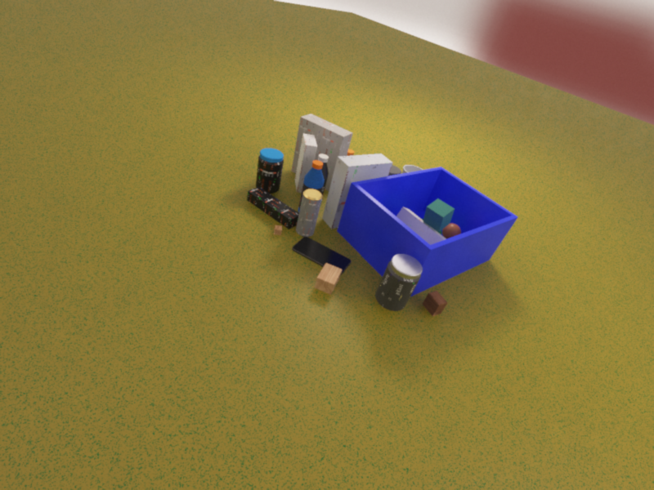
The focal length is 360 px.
- depth to the box at [273, 207]: 104.0 centimeters.
- the phone at [320, 254] depth value: 96.6 centimeters.
- sensor-to-block at [438, 215] distance: 98.0 centimeters.
- the spot at [391, 171] depth value: 122.3 centimeters.
- distance the can at [308, 212] to the block at [438, 215]: 35.8 centimeters.
